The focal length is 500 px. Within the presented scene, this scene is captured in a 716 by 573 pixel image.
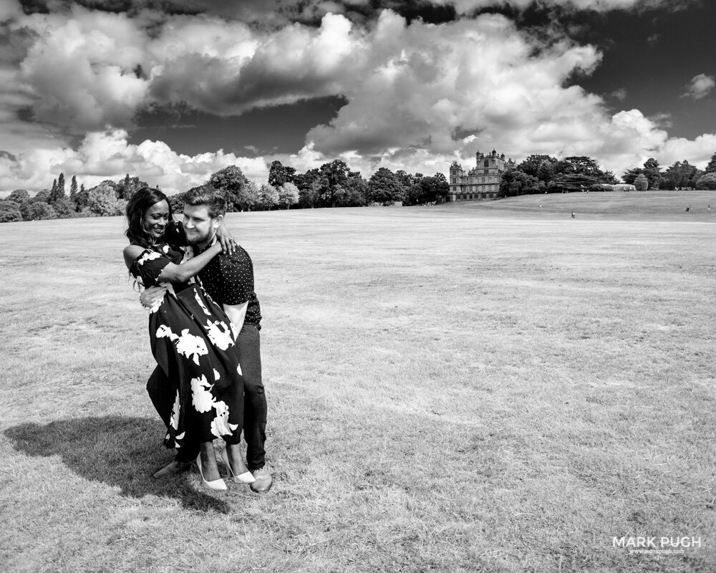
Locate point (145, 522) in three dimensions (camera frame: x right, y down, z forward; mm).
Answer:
(-1813, 2015, 4285)

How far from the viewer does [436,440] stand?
560cm

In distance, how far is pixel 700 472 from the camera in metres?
4.75

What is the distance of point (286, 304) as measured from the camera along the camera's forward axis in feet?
44.1

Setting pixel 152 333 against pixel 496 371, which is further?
pixel 496 371

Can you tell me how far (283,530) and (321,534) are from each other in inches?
12.8

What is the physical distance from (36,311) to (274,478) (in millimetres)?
10888

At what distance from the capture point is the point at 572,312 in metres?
11.4

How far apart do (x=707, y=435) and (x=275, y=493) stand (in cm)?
468

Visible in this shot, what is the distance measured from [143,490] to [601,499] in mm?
4182

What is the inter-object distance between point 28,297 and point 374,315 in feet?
34.6

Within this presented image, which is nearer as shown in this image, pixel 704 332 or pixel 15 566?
pixel 15 566

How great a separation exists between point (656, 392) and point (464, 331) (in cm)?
392

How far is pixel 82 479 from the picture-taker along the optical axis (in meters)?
4.95

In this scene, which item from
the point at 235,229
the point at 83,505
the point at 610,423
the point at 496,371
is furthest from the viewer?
the point at 235,229

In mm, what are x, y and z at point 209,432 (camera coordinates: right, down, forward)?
(-1267, 1248, 4277)

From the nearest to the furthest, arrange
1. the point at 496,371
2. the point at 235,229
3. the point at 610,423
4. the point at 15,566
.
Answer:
1. the point at 15,566
2. the point at 610,423
3. the point at 496,371
4. the point at 235,229

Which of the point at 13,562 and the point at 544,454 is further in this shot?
the point at 544,454

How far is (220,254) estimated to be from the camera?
439 cm

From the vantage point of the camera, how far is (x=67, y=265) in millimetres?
21766

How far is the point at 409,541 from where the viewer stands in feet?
13.0

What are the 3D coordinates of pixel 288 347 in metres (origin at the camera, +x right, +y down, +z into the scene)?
(-1.33, 1.15, 9.57)

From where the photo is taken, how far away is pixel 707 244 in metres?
25.1
